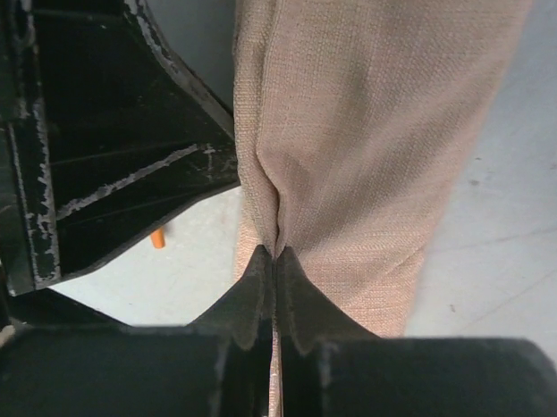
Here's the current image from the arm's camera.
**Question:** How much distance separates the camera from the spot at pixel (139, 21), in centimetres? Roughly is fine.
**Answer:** Depth: 7 cm.

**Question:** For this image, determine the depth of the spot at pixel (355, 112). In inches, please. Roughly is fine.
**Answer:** About 5 in from the camera.

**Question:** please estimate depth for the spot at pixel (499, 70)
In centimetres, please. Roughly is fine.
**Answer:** 12 cm, roughly.

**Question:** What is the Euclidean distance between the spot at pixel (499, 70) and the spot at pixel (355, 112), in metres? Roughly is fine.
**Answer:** Roughly 0.05 m.

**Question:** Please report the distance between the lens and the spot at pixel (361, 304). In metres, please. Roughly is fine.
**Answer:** Somewhere near 0.17 m.

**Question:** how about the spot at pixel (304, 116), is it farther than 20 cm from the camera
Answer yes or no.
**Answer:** No

